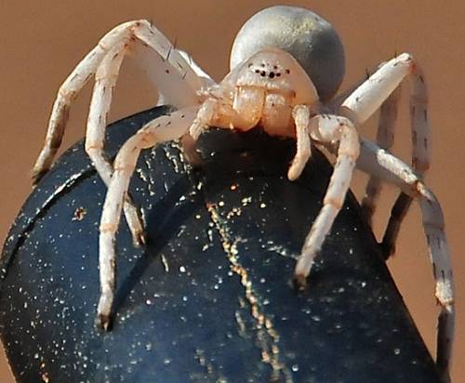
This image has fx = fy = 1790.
The white spider at (283,111): how wide in inches?
-> 0.5 inches
Please tell me the depth of the white spider at (283,111) as seen from the camera.
a) 3.2 inches
b) 2.2 inches
-> b
